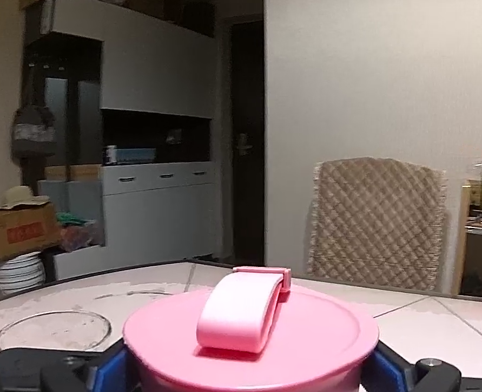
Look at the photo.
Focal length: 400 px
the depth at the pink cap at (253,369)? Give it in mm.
100 mm.
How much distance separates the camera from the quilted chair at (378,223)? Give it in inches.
47.5 in.
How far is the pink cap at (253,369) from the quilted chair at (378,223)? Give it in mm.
1186 mm.
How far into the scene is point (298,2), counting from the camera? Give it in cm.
145.3 cm.
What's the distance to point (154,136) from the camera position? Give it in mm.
3051 mm.
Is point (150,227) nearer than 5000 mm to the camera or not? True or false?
True.
